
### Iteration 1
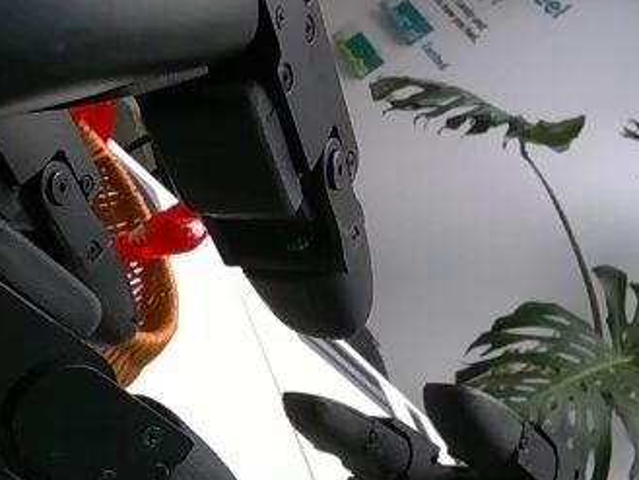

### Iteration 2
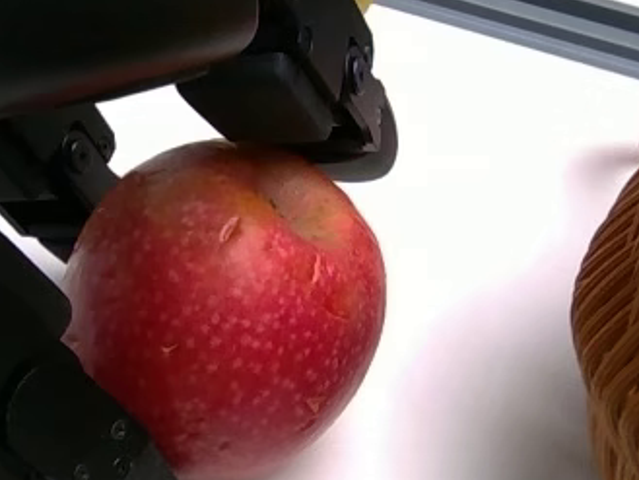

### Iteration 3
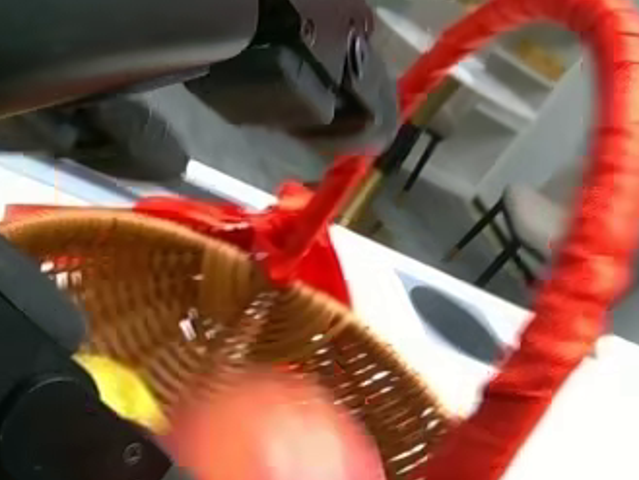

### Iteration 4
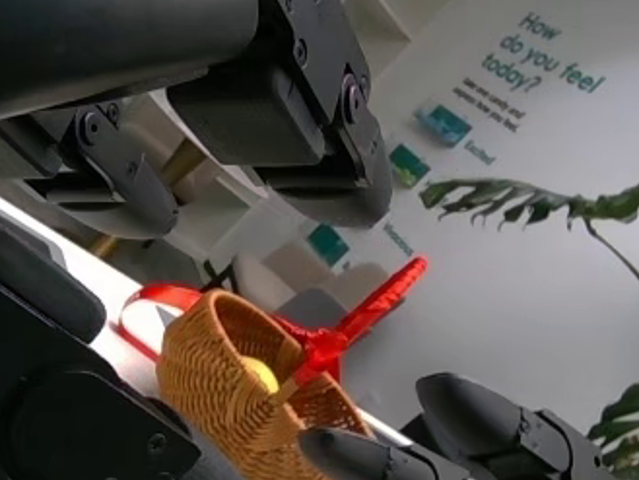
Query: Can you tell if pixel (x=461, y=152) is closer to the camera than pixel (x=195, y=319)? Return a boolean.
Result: False
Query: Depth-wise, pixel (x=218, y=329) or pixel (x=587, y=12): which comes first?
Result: Pixel (x=218, y=329)
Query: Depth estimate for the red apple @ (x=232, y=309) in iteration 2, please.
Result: ~0.4 ft
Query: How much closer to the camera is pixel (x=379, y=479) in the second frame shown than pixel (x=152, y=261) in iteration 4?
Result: 11.3 ft
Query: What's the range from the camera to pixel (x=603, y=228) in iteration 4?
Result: ~9.9 ft
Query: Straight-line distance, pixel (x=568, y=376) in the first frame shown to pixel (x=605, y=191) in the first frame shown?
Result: ~4.8 ft
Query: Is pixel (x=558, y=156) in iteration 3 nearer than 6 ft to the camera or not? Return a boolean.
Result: False
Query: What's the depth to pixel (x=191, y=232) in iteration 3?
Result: ~0.8 ft
